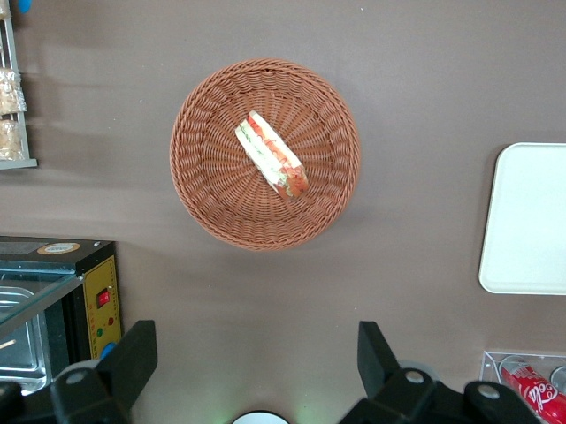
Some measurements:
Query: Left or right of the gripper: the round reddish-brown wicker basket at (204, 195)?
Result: left
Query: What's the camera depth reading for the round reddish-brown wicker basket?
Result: 57.5 cm
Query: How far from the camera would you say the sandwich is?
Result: 48.1 cm
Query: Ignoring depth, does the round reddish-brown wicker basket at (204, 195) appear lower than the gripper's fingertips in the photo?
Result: no
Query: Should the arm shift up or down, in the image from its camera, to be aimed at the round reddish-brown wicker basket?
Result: up
